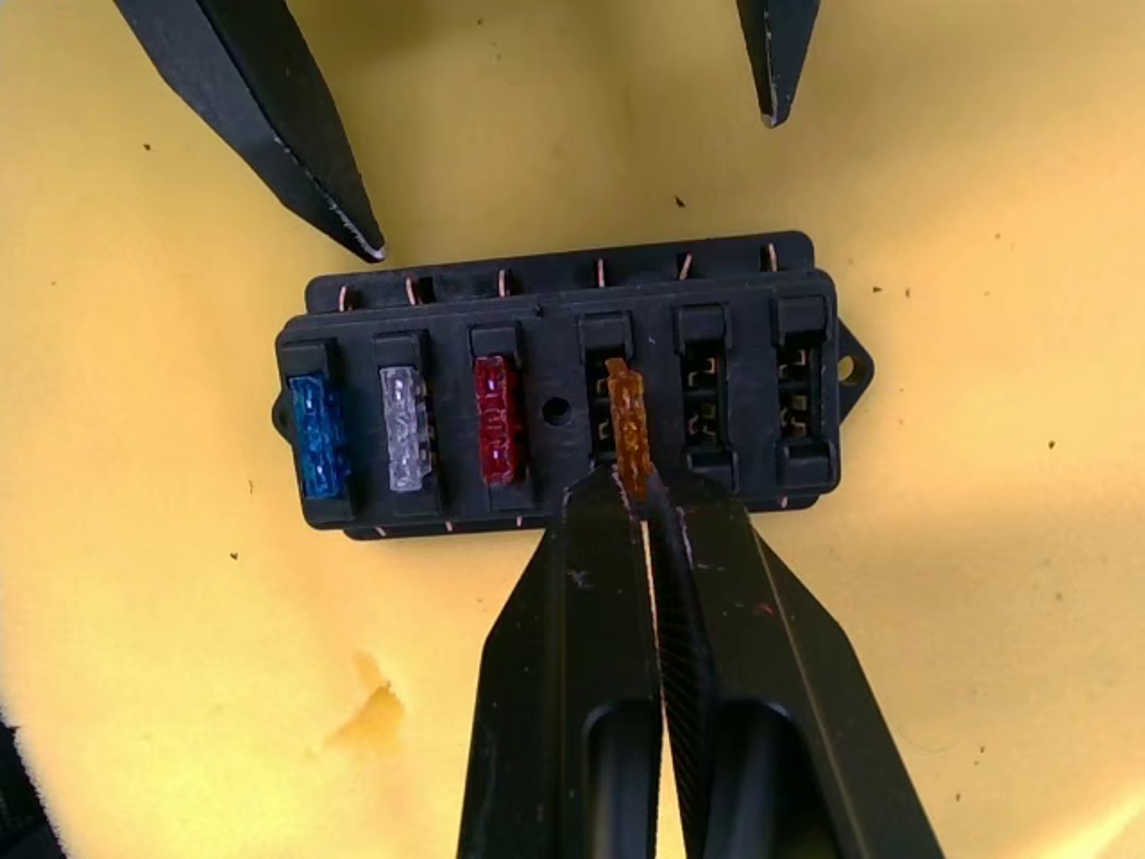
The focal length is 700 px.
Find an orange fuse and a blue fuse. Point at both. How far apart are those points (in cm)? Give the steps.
Orange fuse: pixel (627, 383), depth ≈ 10.5 cm
Blue fuse: pixel (319, 433), depth ≈ 10.9 cm
Difference in the image plane ≈ 4.8 cm
Depth difference = 10.9 − 10.5 = 0.4 cm
Distance = √(difference in the image plane² + depth difference²) = √(4.8² + 0.4²) = 4.8 cm
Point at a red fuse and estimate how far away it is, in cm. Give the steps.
Location: (494, 374)
Edges: (495, 357), (505, 483)
Apparent span = √((505 − 495)² + (483 − 357)²) = 126 px
True span ≈ 1.9 cm
Distance from the camera = focal length × true span ÷ apparent span = 700 × 1.9 ÷ 126 = 10.6 cm
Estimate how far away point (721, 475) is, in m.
0.109
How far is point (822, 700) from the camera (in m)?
0.060
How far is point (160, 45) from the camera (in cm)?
9.1
